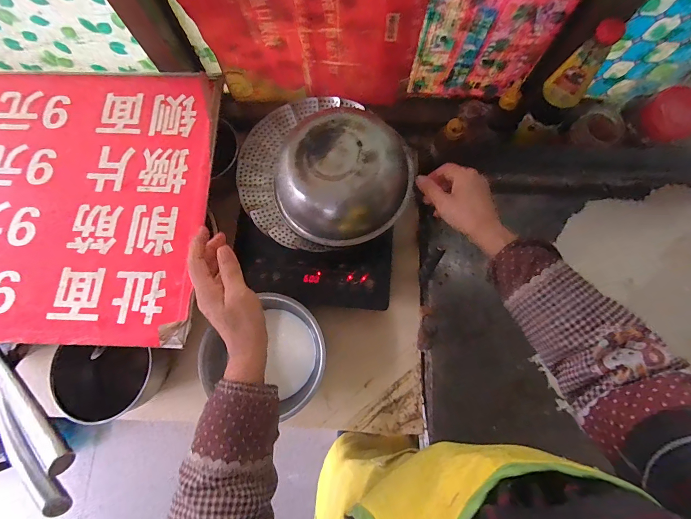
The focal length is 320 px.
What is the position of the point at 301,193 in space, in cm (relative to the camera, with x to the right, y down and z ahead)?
(-6.2, -9.3, 45.1)

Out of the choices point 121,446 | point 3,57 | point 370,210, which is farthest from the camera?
point 121,446

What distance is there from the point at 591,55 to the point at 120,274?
29.16 inches

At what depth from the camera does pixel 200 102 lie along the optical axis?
0.54 m

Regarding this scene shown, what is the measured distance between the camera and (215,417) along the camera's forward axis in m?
0.33

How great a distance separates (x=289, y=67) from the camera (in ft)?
1.94

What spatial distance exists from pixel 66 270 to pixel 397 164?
51.7 centimetres

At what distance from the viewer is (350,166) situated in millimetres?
437

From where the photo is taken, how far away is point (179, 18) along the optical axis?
0.53 meters

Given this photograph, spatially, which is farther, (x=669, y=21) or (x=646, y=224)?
(x=646, y=224)

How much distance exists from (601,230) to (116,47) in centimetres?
99.7

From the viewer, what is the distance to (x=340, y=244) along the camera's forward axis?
0.49 m

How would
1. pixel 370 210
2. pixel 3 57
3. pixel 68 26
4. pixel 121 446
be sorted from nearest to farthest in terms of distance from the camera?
pixel 370 210, pixel 68 26, pixel 3 57, pixel 121 446

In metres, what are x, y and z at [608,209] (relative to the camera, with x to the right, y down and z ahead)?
(0.542, -0.102, 0.660)

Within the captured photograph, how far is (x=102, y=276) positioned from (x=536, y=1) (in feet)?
2.48

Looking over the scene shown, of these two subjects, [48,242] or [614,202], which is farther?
[614,202]

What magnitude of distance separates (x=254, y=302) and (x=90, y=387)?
0.43m

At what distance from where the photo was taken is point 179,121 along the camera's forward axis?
54.0cm

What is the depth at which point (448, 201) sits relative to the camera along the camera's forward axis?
433 millimetres

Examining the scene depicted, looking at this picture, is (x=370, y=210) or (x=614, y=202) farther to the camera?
(x=614, y=202)

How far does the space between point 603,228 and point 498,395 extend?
0.41m

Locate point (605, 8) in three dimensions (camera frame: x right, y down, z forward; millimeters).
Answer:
(354, -341, 435)

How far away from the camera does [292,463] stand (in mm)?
1302
